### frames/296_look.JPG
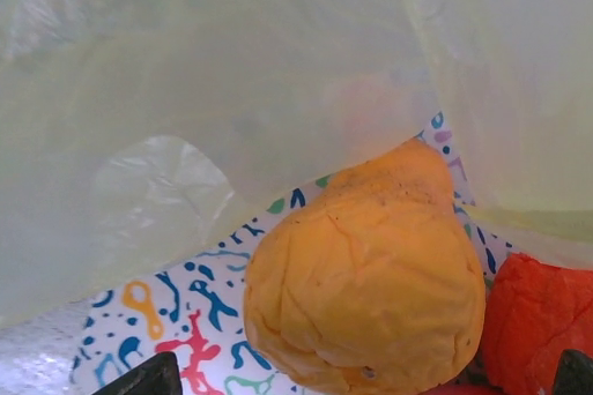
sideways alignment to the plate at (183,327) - 62 mm to the left
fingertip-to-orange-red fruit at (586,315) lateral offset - 58 mm to the right
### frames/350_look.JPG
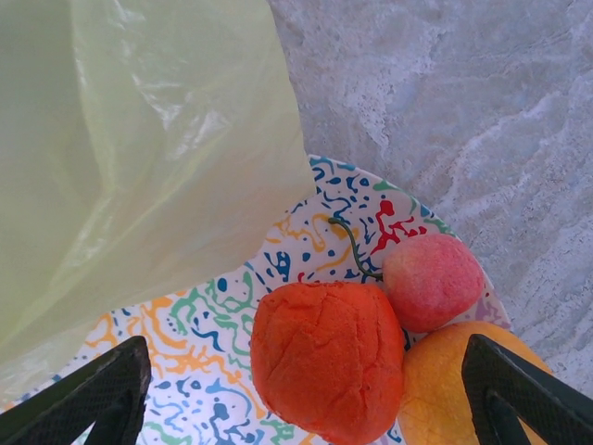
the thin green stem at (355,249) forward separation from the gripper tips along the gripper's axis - 78 mm
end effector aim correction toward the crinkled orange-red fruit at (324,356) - 6 mm to the right, 16 mm down
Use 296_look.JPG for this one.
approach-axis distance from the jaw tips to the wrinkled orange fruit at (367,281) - 11 mm
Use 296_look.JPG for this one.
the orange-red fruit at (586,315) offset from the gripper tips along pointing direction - 26 mm
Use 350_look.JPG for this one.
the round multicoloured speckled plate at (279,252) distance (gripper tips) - 81 mm
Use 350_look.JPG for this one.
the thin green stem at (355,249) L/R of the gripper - Right
